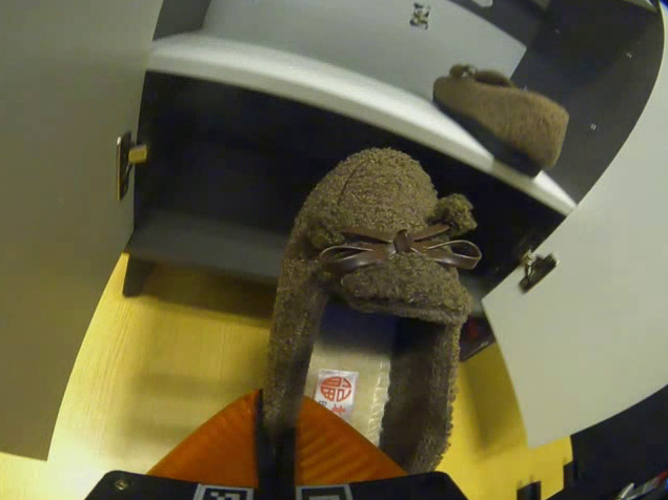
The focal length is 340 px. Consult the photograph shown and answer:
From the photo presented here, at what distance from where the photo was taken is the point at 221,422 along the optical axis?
0.100m

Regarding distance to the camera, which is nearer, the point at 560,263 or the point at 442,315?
the point at 442,315

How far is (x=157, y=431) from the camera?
0.281 metres

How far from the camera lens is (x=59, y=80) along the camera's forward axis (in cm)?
8.9

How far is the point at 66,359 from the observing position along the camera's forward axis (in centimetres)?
17.1

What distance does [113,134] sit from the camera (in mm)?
175

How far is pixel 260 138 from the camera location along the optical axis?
508mm

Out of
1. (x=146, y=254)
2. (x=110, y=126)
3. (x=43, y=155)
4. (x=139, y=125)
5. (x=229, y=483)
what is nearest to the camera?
(x=229, y=483)

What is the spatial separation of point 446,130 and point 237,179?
291 millimetres

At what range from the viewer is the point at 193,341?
376 millimetres

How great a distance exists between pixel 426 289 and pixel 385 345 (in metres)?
0.069

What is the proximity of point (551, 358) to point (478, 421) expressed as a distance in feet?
0.726

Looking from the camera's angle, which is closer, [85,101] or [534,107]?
[85,101]

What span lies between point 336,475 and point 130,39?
254 millimetres

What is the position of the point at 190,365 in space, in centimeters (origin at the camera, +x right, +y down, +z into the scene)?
(-16.7, 15.8, 35.3)

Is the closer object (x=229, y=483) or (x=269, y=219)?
(x=229, y=483)

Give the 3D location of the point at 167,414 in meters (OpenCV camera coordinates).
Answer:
(-0.178, 0.211, 0.300)

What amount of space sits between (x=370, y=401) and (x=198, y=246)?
25.8cm

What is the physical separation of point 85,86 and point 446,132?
272mm

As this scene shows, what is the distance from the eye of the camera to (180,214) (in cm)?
35.3

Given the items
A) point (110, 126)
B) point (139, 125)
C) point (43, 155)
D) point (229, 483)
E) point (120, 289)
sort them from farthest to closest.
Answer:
point (120, 289)
point (139, 125)
point (110, 126)
point (43, 155)
point (229, 483)

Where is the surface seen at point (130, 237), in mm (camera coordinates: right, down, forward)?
(-204, -15, 296)

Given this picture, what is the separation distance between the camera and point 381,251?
0.132m
